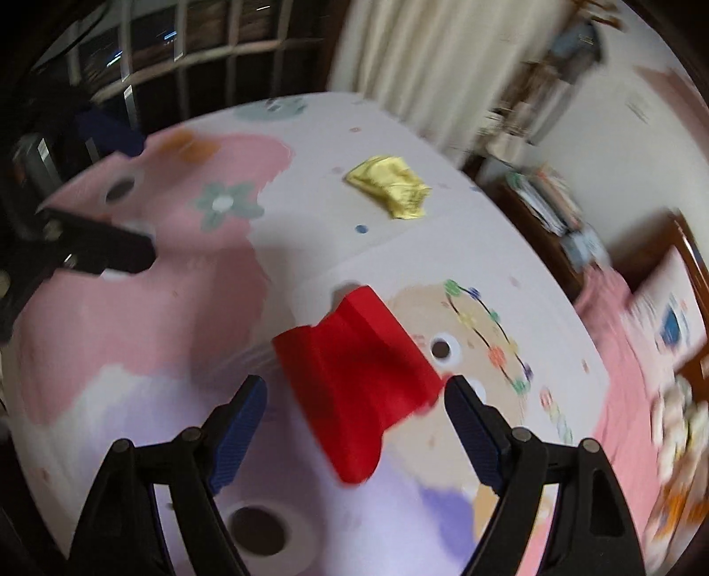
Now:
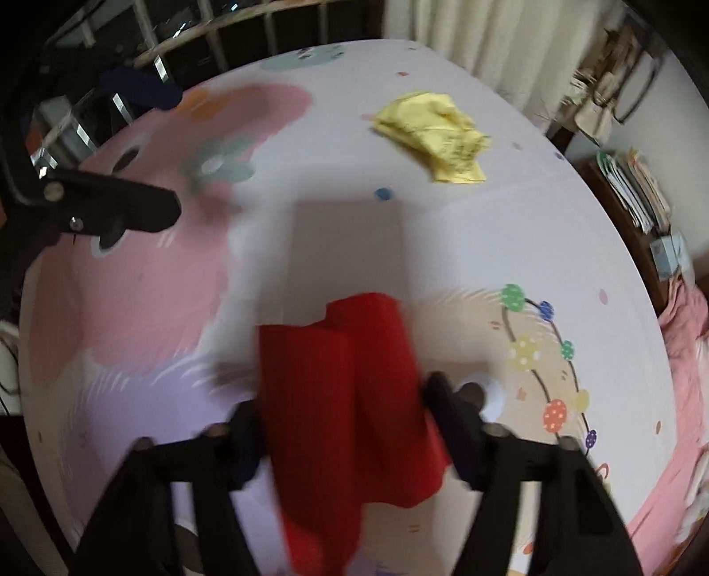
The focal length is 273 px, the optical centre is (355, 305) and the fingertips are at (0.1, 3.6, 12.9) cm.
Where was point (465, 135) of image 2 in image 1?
[417, 188]
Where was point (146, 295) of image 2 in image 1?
[186, 308]
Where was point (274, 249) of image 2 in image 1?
[293, 270]
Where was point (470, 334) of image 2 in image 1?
[430, 311]
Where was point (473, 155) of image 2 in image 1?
[420, 200]
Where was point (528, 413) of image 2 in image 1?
[478, 357]
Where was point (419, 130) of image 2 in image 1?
[386, 185]
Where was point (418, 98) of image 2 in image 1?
[383, 162]
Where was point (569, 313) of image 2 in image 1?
[492, 294]
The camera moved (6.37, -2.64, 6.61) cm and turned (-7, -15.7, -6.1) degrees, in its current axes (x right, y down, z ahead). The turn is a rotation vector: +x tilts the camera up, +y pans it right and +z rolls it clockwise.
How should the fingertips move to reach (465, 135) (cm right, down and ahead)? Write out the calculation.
Same point in image 1: (417, 188)
Lens distortion: too large to triangulate
Depth ≈ 12.9 cm
Right of the camera ≈ 6.6 cm
Down from the camera ≈ -10.1 cm
From the fingertips = (right, down, depth) - fingertips = (6.6, -10.1, 12.9) - (0.1, 3.6, 12.9) = (6.5, -13.7, 0.0) cm
Would the fingertips close on that exact spot? no
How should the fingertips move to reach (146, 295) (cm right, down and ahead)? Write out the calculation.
Same point in image 1: (186, 308)
Lens distortion: too large to triangulate
Depth ≈ 14.3 cm
Right of the camera ≈ -14.0 cm
Down from the camera ≈ -0.6 cm
From the fingertips = (right, down, depth) - fingertips = (-14.0, -0.6, 14.3) - (0.1, 3.6, 12.9) = (-14.1, -4.2, 1.4) cm
Would the fingertips close on that exact spot? no
